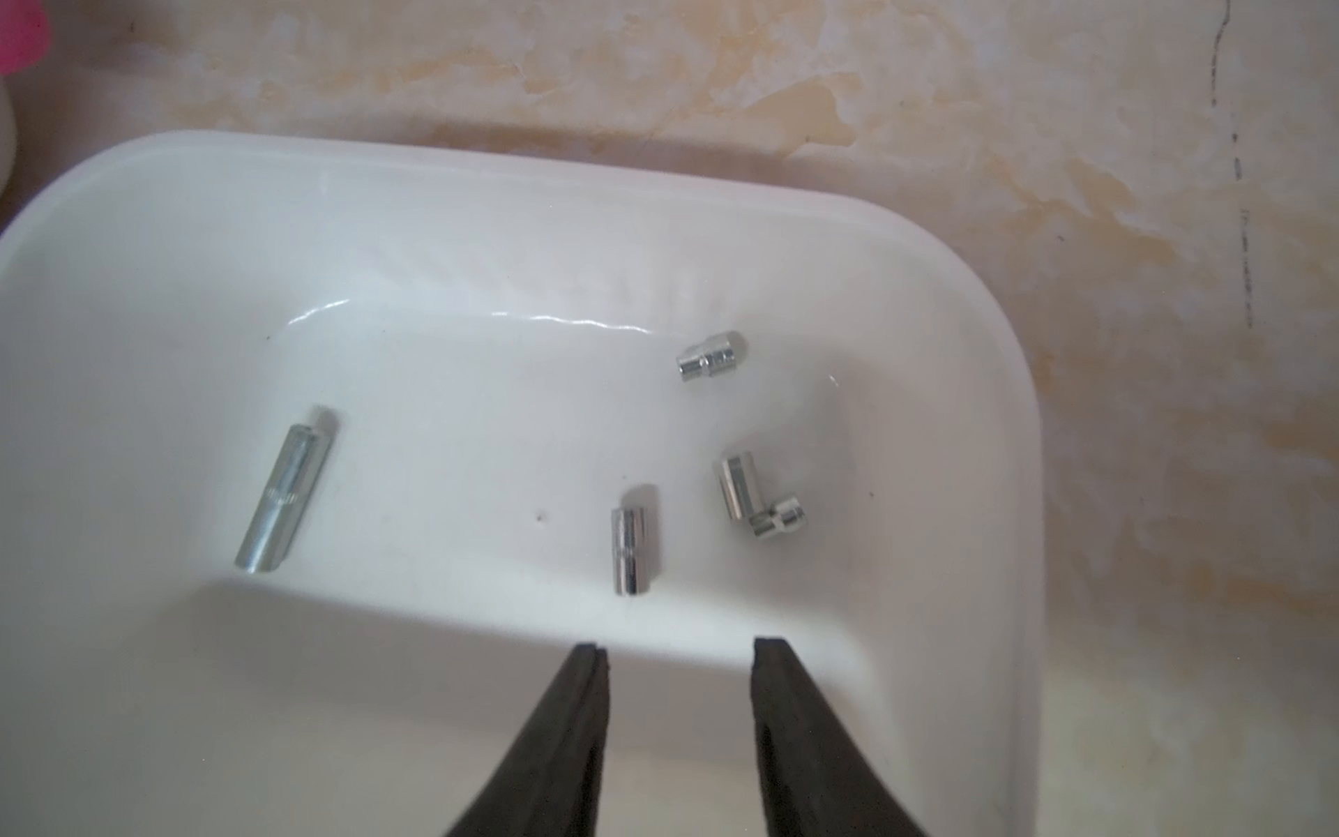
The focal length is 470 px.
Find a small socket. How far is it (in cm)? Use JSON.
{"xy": [708, 358], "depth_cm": 16.5}
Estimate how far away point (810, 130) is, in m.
0.182
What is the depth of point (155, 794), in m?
0.157
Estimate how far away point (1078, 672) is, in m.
0.155
